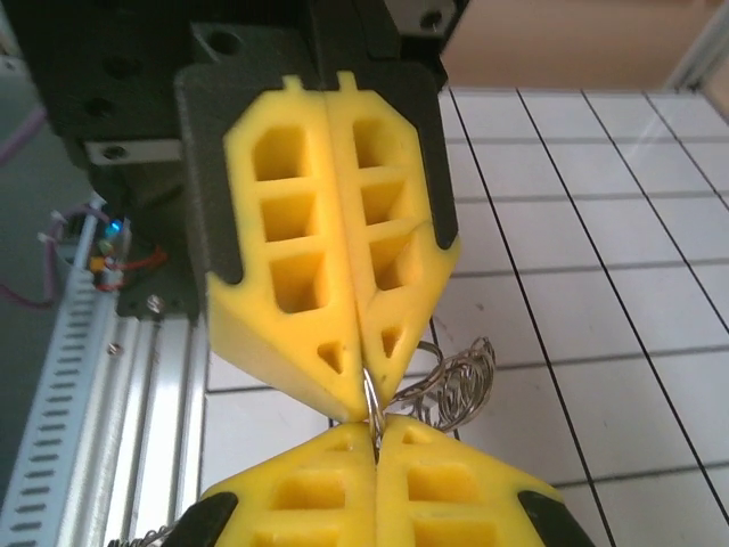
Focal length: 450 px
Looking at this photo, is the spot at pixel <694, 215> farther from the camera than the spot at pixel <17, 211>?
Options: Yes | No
Yes
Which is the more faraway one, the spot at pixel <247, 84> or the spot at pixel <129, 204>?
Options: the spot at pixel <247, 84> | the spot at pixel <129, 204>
the spot at pixel <129, 204>
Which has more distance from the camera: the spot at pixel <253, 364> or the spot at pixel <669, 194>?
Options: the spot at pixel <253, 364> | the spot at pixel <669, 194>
the spot at pixel <669, 194>
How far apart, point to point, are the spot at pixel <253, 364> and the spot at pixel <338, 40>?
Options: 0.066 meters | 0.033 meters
0.066 meters
